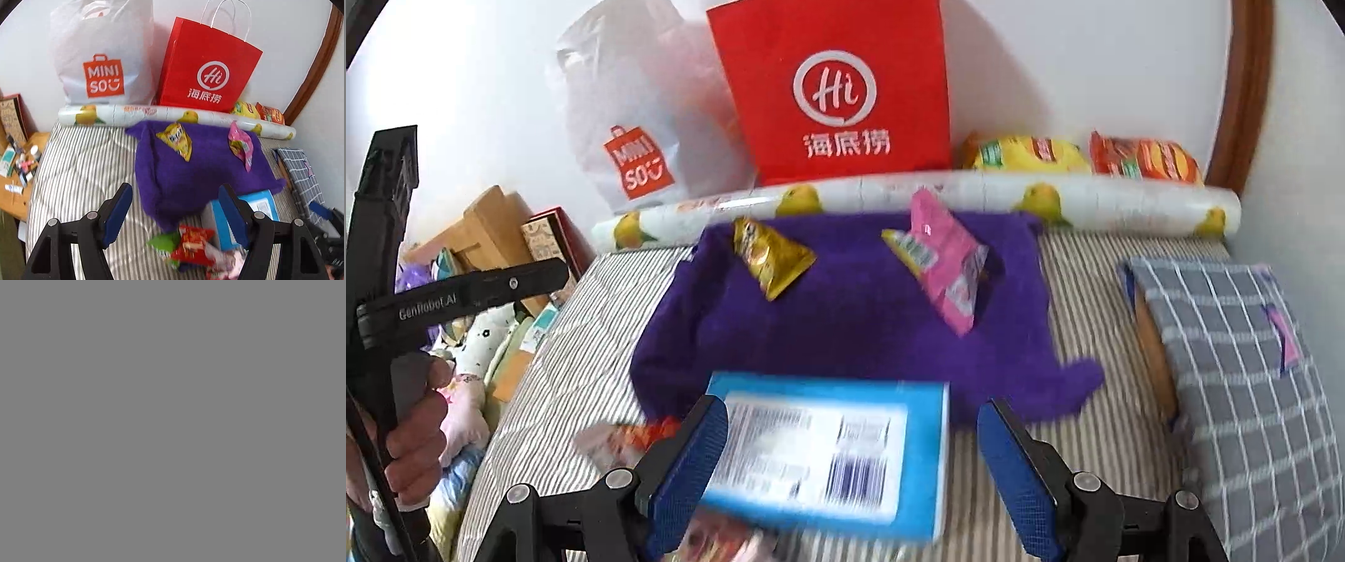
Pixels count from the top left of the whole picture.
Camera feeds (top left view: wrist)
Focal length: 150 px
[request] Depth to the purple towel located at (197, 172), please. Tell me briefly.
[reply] From the lens, the purple towel located at (197, 172) is about 12.6 inches away.
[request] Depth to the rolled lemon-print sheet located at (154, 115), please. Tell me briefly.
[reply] From the lens, the rolled lemon-print sheet located at (154, 115) is about 13.4 inches away.
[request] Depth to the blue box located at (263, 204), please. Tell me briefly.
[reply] From the lens, the blue box located at (263, 204) is about 9.1 inches away.
